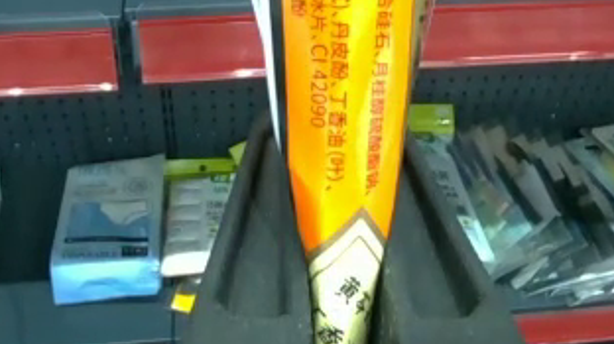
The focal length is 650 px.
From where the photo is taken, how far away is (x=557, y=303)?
0.767m

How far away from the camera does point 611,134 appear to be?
94.4 centimetres

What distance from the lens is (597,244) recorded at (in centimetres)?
78.1

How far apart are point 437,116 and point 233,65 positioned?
1.571 feet

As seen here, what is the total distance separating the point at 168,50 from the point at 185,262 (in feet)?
1.244

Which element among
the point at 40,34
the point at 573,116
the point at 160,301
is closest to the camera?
the point at 40,34

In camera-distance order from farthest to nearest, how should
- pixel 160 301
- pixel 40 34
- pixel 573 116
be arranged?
pixel 573 116 → pixel 160 301 → pixel 40 34

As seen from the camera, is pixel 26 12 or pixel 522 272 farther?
pixel 522 272

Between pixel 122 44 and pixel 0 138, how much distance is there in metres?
0.525

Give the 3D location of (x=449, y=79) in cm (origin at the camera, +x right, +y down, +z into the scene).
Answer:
(18.5, -12.3, 88.6)

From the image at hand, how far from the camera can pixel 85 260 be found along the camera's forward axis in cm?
71.9

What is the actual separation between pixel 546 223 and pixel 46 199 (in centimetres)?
62.1

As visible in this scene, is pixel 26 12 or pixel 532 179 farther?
pixel 532 179

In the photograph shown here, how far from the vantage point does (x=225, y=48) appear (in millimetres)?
408

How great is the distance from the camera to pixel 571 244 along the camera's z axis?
0.772 meters

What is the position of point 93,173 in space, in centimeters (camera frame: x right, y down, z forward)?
(-28.1, 0.5, 82.0)

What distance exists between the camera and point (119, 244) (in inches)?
29.05

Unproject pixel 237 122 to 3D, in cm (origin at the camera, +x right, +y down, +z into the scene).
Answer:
(-10.4, -6.6, 89.4)

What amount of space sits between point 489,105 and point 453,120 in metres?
0.057

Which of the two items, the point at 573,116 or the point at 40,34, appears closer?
the point at 40,34

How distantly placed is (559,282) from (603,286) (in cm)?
5.2

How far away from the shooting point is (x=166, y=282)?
29.48 inches

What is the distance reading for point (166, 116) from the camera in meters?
0.869
